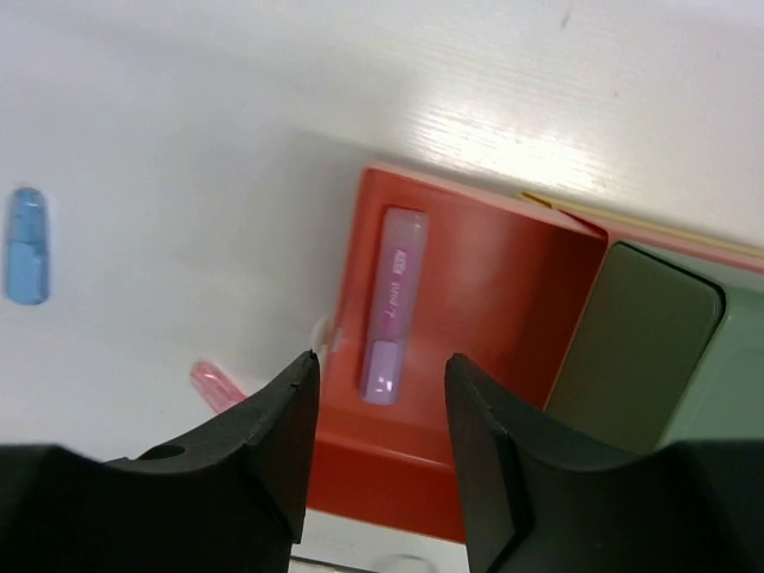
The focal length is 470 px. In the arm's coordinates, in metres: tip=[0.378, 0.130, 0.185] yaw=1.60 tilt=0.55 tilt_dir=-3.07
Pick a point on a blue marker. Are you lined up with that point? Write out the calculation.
Blue marker: at (28, 273)
Where the gripper would land: (388, 271)
Error right in the image ~ -0.262 m
Error up in the image ~ -0.022 m
Image right, in the arm's axes = (cos(yaw), sin(yaw)) = (cos(1.60), sin(1.60)) = (-0.029, 1.000)
Image up, in the arm's axes = (-sin(yaw), cos(yaw)) = (-1.000, -0.029)
Move = error right * image right + error up * image up = -0.262 * (-0.029, 1.000) + (-0.022) * (-1.000, -0.029) = (0.030, -0.261) m
New position = tip + move = (0.378, 0.130) + (0.030, -0.261) = (0.408, -0.131) m
Distance to move = sqrt(0.030**2 + (-0.261)**2) = 0.263 m
Lined up (within 0.02 m)? 0.263 >= 0.02, so no
